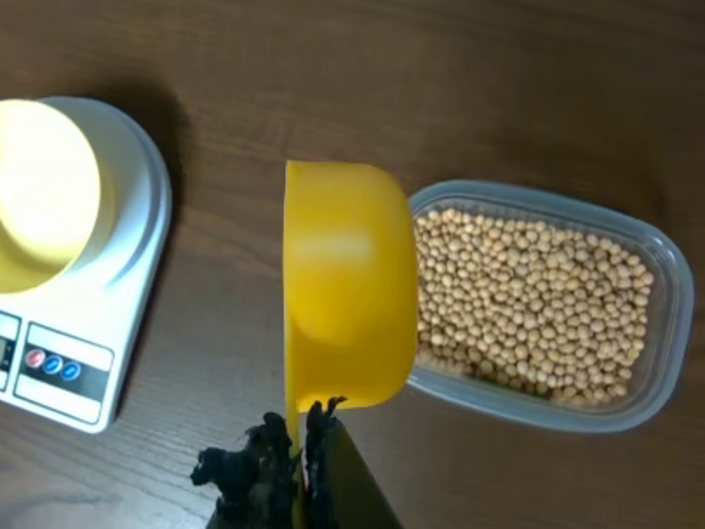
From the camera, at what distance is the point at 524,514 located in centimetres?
37.3

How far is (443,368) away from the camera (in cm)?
32.6

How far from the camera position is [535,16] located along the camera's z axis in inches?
15.75

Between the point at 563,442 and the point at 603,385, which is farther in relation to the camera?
the point at 563,442

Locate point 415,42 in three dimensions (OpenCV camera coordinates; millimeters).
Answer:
(42, -155, 400)

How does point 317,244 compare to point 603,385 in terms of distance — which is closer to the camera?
point 317,244

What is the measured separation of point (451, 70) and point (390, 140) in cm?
6.3

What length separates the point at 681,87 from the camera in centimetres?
39.4

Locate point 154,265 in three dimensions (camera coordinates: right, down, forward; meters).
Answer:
(-0.136, 0.001, 0.374)

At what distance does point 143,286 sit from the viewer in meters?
0.369

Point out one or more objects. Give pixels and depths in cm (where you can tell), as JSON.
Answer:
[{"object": "white scale", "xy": [61, 380], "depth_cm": 36.8}, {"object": "pale-yellow bowl", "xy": [13, 197], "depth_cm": 35.2}, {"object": "clear tub", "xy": [665, 333]}, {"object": "beans", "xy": [531, 301], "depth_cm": 33.0}, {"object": "yellow scoop", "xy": [343, 310], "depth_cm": 9.7}]

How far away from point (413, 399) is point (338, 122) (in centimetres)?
19.5

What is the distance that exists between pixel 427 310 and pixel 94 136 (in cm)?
23.1

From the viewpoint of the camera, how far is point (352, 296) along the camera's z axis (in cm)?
9.8

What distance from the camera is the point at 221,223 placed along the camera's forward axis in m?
0.392

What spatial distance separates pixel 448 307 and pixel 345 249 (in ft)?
0.828

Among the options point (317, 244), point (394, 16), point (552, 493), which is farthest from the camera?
point (394, 16)

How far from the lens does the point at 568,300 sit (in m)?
0.322
